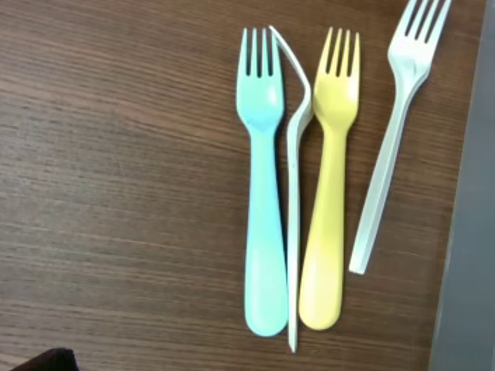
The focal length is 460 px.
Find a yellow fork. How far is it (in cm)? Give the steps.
Pixel: (335, 90)
Endpoints: (320, 329), (340, 29)
Size in the image = sqrt((340 - 320)^2 + (329 - 29)^2) = 301 px
Physical size: about 16.5 cm
Distance from the camera = focal length * physical size / size in the image = 460 * 16.5 / 301 = 25.2 cm
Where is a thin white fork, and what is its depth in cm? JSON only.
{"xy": [414, 42], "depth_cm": 26.0}
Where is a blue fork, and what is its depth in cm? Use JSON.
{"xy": [261, 90], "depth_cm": 24.0}
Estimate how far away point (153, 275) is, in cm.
22.7
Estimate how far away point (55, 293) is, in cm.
21.9
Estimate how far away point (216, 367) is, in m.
0.23
